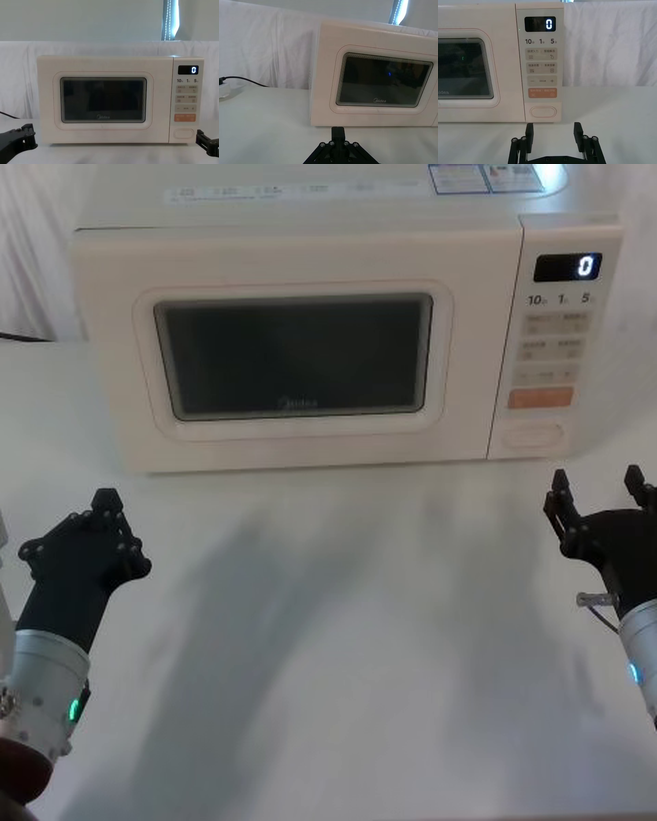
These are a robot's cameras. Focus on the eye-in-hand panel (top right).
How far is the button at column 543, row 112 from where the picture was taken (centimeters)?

29.1 cm

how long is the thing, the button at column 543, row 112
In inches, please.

2.2 in

